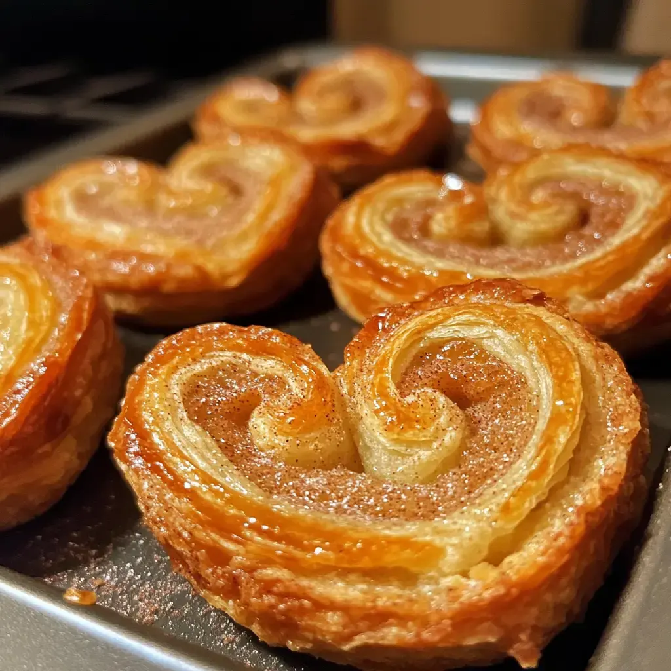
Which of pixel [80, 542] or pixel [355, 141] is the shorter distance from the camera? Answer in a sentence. That would be pixel [80, 542].
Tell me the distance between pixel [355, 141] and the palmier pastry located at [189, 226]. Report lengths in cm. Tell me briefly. Straight line: 7.1 centimetres.
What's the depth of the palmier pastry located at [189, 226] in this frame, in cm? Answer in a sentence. The depth is 32.7 centimetres.
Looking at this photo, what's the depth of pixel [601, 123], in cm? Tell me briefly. Estimated at 36.5 centimetres.
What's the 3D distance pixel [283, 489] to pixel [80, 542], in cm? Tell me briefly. About 6.0 centimetres.
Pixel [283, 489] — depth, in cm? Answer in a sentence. I'd say 23.6 centimetres.
